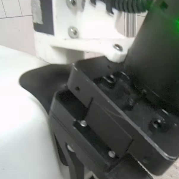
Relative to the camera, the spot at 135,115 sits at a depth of 97 mm.
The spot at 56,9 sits 135 mm from the camera.
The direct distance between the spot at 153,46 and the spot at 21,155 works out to 98 mm.
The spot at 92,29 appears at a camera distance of 133 mm.
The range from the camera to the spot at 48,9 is 140 mm.
